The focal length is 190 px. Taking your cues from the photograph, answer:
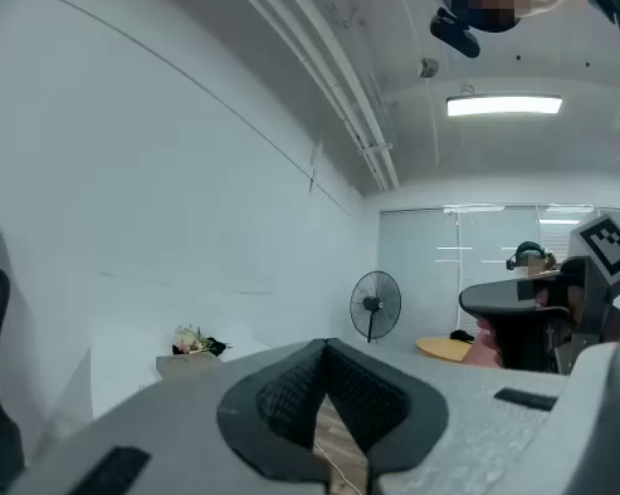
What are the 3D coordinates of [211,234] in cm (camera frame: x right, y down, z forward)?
(-55.8, -7.5, 102.0)

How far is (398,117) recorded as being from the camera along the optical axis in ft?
8.094

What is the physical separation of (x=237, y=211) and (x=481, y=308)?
1232mm

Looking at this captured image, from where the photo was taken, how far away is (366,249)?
282.7 centimetres

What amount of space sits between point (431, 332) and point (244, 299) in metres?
2.257

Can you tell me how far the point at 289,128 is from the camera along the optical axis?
1.557 meters

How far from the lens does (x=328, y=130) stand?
7.109 ft

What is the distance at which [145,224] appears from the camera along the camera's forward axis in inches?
28.65

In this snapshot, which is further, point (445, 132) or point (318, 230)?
point (445, 132)

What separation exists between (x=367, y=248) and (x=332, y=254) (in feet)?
2.922

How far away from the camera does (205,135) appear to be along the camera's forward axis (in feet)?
3.089

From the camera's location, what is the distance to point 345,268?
247.7cm

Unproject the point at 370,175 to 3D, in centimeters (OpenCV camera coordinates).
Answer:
(104.9, -127.4, 310.8)

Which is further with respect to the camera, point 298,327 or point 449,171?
point 449,171

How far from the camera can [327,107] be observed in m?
2.137

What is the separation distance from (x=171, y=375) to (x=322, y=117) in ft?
8.542

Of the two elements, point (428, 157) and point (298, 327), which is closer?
point (298, 327)

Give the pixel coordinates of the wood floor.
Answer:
[341,449]
